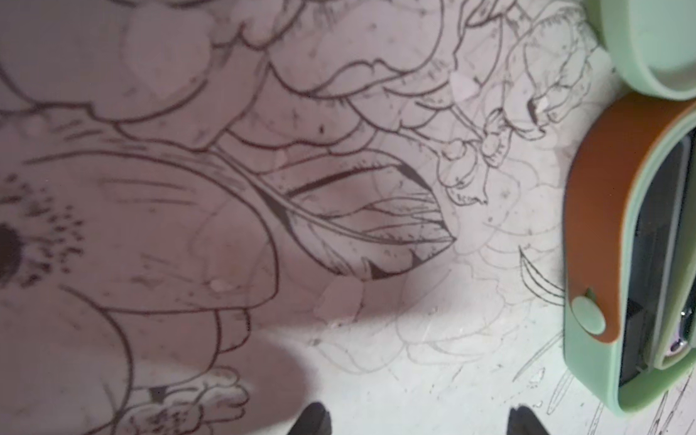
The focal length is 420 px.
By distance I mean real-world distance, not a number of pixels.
Between the point at (483, 199) and the point at (308, 336), what's the distance? Round it. Reply in plain English. Approximately 5 cm.
Farther one, the point at (483, 199) or the point at (19, 378)? Reply in plain English. The point at (483, 199) sits farther back.
Now find how far the point at (632, 188) is from the point at (211, 27). Round it. Reply in plain English. 10 cm
Which is nearer to the camera, would you say: the point at (291, 28) or the point at (308, 336)? Reply in plain English. Should be the point at (291, 28).
The point at (211, 27) or the point at (632, 188): which one is farther away from the camera? Reply in plain English. The point at (632, 188) is farther.
What's the depth of the point at (556, 44) in this frame? Round it. Reply in plain English. Depth: 9 cm.
How far is the point at (556, 44) to the point at (19, 378)? Round it. Reply in plain English. I get 12 cm.
